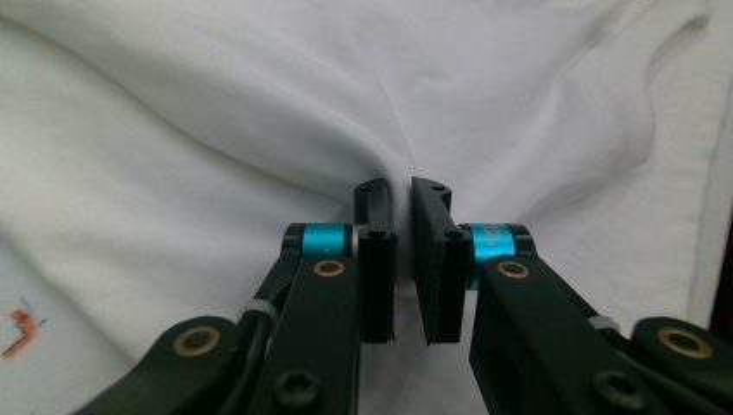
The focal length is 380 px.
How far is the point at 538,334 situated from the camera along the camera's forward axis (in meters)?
0.061

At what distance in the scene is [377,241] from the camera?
80 millimetres

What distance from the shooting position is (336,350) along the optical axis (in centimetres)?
5.5

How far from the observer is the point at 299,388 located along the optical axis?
5.0 cm

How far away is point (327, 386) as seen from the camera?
4.9cm

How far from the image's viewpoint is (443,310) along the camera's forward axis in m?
0.085
